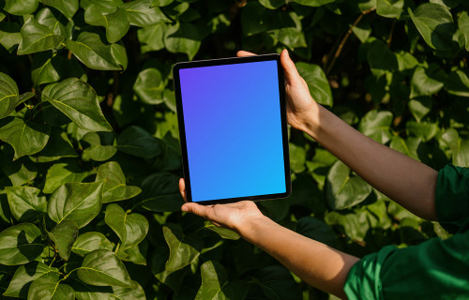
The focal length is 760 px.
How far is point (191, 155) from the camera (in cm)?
136.0
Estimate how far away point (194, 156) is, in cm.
136.1
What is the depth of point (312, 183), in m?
1.687
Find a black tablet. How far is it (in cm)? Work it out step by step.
Location: (233, 129)
Edge pixels: (225, 58), (240, 199)
Span in pixels = sqrt((240 - 225)^2 + (199 - 58)^2) = 142 px
Actual span: about 25.2 cm
Depth = focal length * actual span / span in pixels = 760 * 25.2 / 142 = 134.9 cm
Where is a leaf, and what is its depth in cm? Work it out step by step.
Location: (77, 103)
Edge pixels: (49, 84), (112, 129)
Span in pixels = sqrt((112 - 49)^2 + (129 - 84)^2) = 77 px
Actual span: about 13.8 cm
Depth = focal length * actual span / span in pixels = 760 * 13.8 / 77 = 136.2 cm
